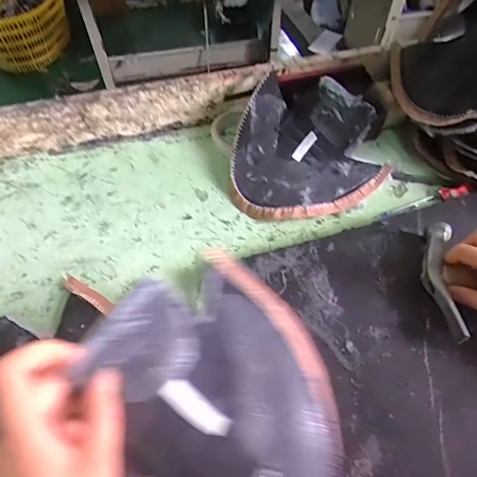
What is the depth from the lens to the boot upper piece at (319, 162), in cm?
53.1
